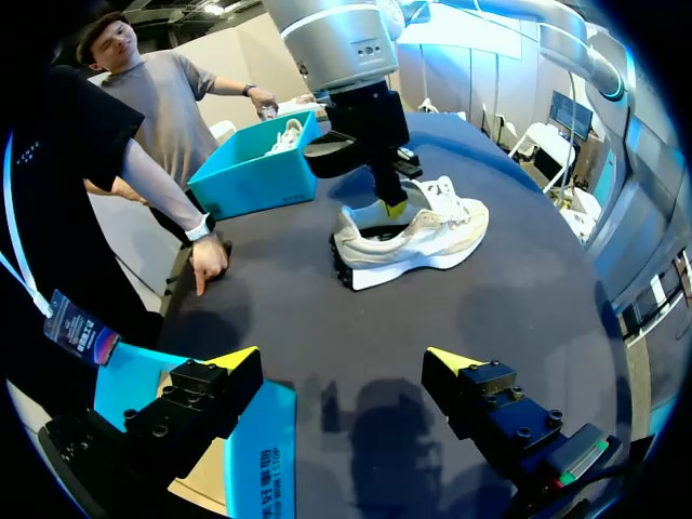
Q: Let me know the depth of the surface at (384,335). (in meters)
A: 0.305 m
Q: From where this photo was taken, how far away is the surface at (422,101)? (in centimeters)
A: 168.7 cm
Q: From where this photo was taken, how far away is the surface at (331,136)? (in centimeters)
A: 22.7 cm
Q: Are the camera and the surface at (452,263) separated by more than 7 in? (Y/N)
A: Y
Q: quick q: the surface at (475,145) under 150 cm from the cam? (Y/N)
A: Y
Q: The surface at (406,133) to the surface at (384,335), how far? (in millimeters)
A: 258 mm
